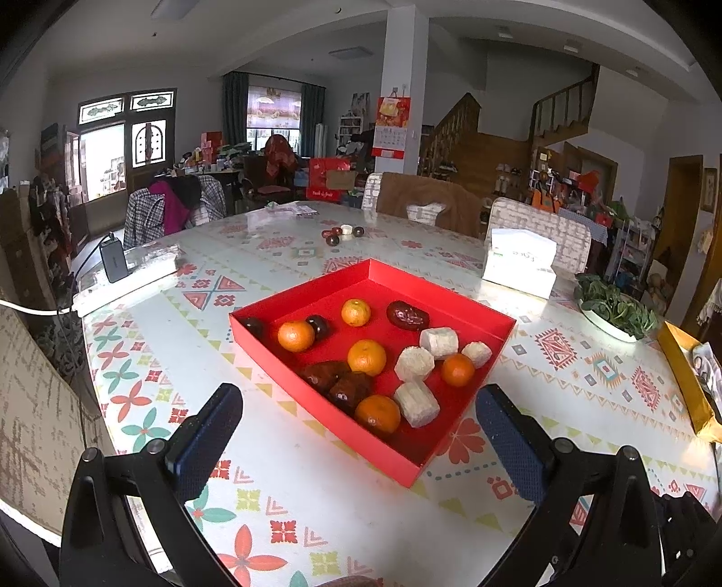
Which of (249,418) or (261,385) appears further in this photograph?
(261,385)

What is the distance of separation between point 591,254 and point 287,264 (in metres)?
3.458

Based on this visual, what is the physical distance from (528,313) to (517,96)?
5.128 metres

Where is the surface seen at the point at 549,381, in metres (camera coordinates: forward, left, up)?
(0.252, -0.215, -0.088)

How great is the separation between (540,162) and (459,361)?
9.839 ft

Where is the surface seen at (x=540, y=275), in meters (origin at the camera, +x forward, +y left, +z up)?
(0.414, -0.319, 0.051)

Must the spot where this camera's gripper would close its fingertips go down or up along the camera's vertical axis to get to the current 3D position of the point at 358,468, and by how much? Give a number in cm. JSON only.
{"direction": "down", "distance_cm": 8.2}

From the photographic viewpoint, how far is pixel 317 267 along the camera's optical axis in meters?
0.460

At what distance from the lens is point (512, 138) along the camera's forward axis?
353.0cm

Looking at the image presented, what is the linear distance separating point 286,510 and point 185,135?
5.585 meters

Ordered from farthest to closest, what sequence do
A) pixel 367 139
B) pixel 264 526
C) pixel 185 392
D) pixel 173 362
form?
pixel 367 139
pixel 173 362
pixel 185 392
pixel 264 526

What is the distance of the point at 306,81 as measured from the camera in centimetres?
477.8

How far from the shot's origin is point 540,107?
2.985 m

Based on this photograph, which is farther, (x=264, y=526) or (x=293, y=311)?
(x=293, y=311)

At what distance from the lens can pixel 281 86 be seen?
4.516 m

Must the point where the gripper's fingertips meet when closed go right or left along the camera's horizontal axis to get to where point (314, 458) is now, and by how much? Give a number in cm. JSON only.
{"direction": "left", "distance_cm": 3.3}

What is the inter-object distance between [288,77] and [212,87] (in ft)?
5.852

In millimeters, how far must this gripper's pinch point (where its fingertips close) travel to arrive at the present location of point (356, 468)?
92

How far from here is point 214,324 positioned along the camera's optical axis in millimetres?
303

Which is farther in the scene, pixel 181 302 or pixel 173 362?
pixel 181 302

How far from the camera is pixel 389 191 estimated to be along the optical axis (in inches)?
39.69

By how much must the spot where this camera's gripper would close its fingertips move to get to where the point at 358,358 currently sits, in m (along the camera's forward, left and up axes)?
(0.106, 0.001, -0.012)

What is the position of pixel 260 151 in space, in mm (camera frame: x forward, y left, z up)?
(3345, 1418, 2167)

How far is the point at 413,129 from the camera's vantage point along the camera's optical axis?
2.313 meters

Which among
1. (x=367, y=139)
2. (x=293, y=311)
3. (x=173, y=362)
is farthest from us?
(x=367, y=139)

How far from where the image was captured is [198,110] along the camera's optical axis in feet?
11.525

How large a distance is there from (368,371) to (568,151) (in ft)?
15.873
